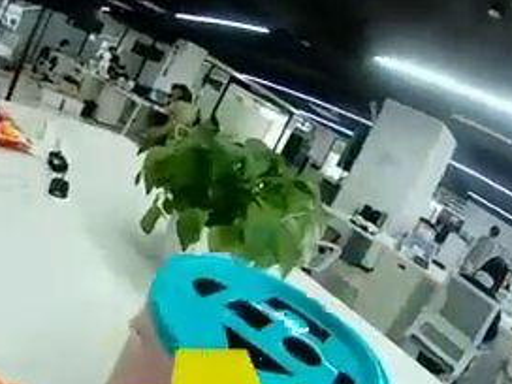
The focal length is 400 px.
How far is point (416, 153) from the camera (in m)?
4.518
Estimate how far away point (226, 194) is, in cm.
66.0
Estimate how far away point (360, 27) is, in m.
3.517
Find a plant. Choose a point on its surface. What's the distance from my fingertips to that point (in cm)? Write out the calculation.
Where the fingertips would meet: at (237, 377), depth ≈ 12.8 cm
Plant: at (232, 189), depth ≈ 66.2 cm
Ahead = object depth - fingertip depth = 66.2 - 12.8 = 53.4 cm
Right of the fingertips ≈ 3.5 cm
Down from the fingertips ≈ -10.1 cm
Total distance = √(ahead² + right² + down²) = √(53.4² + 3.5² + (-10.1)²) = 54.5 cm
